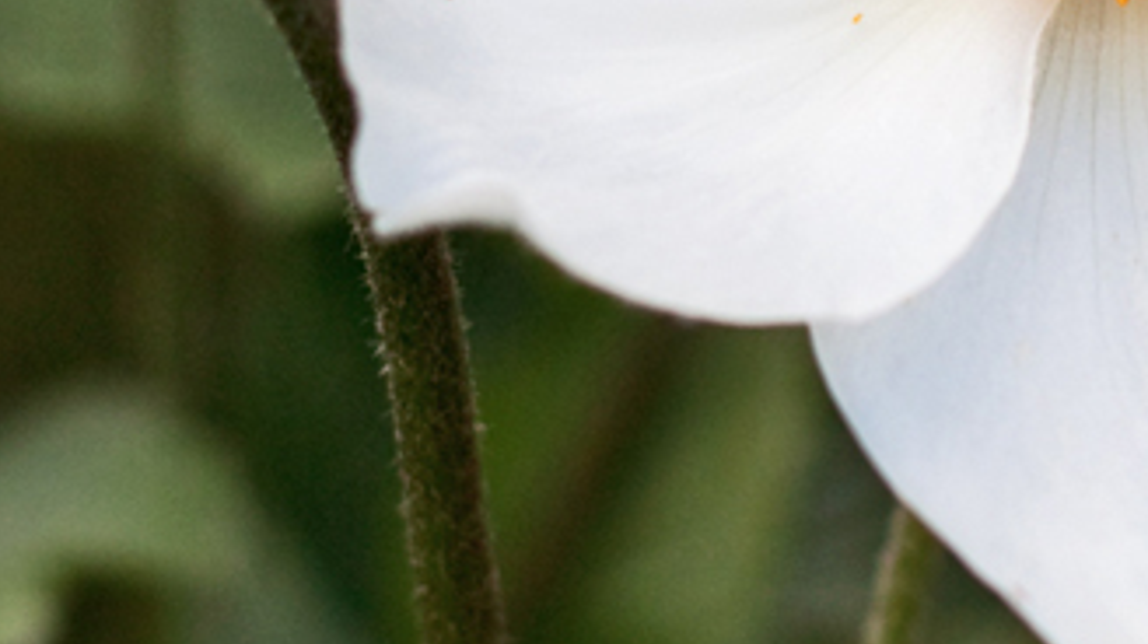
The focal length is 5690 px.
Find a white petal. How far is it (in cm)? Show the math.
Location: (701, 99)
Opposite edges: (344, 68), (1023, 113)
Apparent size = sqrt((1023 - 344)^2 + (113 - 68)^2) = 680 px
Actual size ≈ 2.6 cm
Depth = focal length * actual size / apparent size = 5690 * 2.6 / 680 = 21.8 cm
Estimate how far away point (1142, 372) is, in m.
0.22
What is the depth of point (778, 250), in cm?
21.2
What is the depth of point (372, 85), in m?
0.21
